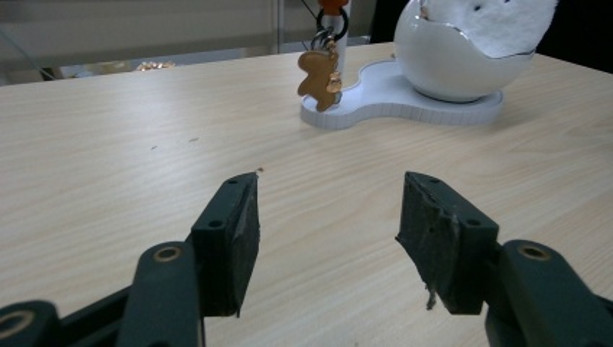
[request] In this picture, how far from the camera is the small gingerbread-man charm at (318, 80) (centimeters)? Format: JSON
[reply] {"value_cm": 27.8}
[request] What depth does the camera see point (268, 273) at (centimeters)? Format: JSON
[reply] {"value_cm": 16.8}
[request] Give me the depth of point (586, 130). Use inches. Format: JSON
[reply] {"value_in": 12.8}
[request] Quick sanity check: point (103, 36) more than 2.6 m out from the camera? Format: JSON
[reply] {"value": false}
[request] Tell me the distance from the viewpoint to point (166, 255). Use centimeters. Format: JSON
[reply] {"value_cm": 6.7}
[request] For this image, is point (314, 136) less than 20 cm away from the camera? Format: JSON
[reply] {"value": false}
